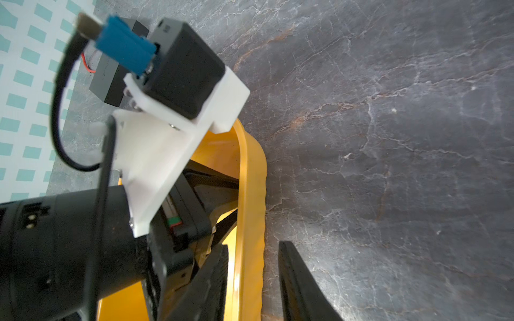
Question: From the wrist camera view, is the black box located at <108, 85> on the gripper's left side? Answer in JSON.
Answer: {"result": true}

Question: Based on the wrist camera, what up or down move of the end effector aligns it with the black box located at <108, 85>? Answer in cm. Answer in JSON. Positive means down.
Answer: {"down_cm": -4.6}

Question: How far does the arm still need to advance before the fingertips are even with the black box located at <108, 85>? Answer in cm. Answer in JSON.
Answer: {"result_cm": 31.1}

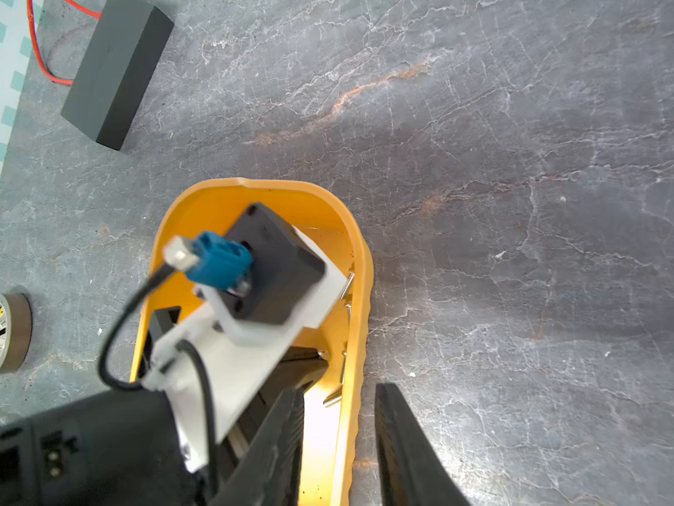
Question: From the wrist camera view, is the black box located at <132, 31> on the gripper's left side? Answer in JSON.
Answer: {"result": true}

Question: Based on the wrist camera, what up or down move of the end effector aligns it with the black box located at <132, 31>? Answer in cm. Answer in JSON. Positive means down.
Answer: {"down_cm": -14.7}

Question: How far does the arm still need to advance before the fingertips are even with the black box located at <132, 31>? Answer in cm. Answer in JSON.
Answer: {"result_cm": 33.8}

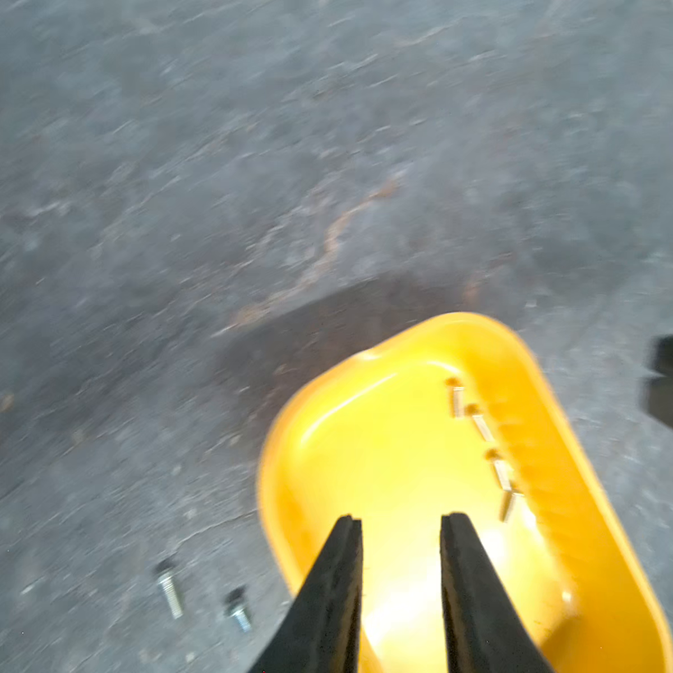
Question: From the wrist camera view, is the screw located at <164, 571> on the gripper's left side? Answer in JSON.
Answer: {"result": true}

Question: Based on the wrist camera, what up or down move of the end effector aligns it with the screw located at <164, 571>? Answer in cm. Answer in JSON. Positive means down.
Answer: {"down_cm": 11.6}

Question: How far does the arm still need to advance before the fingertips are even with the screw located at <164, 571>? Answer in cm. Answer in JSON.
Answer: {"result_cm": 6.6}

